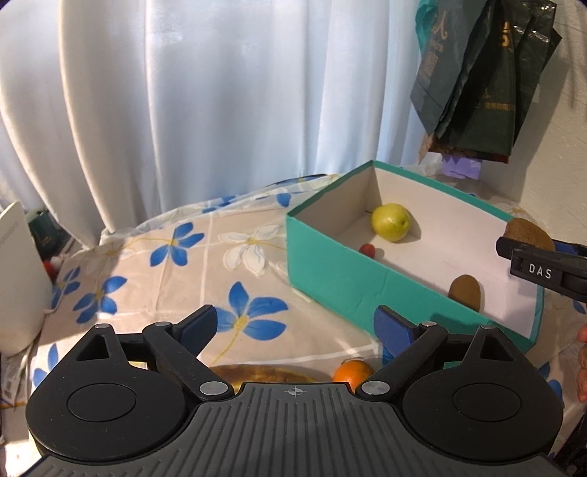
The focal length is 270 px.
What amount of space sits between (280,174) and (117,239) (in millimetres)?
376

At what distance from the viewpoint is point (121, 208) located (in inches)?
18.79

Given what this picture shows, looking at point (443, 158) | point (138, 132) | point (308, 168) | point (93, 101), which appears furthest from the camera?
point (308, 168)

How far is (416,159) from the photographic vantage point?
67.2cm

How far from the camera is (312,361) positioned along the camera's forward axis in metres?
0.282

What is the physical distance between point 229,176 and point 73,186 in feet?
1.117

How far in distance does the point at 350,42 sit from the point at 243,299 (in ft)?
1.684

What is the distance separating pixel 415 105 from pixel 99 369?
60.1 cm

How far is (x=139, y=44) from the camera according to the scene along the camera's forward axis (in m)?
0.312

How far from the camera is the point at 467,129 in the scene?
1.249ft

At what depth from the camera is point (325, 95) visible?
1.682ft

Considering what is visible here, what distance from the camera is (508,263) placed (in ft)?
1.060

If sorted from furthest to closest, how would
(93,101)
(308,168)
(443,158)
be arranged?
(308,168)
(443,158)
(93,101)

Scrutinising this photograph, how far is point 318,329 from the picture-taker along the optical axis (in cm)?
31.4

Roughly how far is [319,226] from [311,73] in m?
0.333

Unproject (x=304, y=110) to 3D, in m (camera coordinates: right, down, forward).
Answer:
(0.023, -0.272, 0.524)

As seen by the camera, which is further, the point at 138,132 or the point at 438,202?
the point at 138,132

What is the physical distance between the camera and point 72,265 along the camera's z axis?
0.404 m

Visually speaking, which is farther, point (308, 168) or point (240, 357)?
point (308, 168)

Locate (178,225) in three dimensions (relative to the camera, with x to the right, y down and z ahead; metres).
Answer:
(-0.213, -0.031, 0.478)

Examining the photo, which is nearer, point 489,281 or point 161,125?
point 489,281

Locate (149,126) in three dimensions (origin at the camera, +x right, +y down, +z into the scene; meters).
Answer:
(-0.261, -0.210, 0.419)

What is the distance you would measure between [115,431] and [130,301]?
370mm
